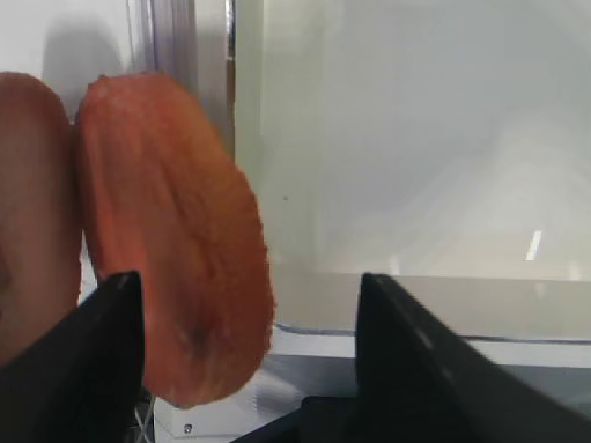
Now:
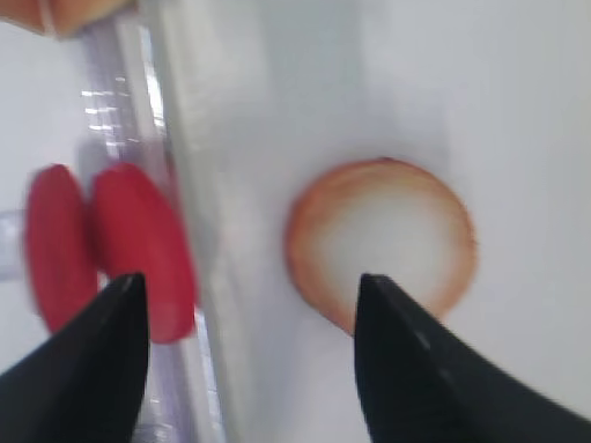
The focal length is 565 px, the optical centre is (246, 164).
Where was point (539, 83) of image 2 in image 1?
out of view
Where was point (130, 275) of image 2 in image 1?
on the gripper
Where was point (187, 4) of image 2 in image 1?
out of view
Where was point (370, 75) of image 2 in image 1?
out of view
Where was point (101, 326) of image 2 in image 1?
on the gripper
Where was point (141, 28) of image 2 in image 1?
out of view
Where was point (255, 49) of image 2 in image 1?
out of view
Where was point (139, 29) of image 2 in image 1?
out of view
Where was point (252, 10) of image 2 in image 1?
out of view
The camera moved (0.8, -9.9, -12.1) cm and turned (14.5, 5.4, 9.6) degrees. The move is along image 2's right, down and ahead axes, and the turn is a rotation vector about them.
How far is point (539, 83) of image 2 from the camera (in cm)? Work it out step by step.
In image 1: out of view, so can't triangulate
Depth by eye ≈ 29.6 cm
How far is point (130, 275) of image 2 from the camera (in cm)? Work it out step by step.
In image 1: it moves with the camera, so can't triangulate
Depth by eye ≈ 11.4 cm
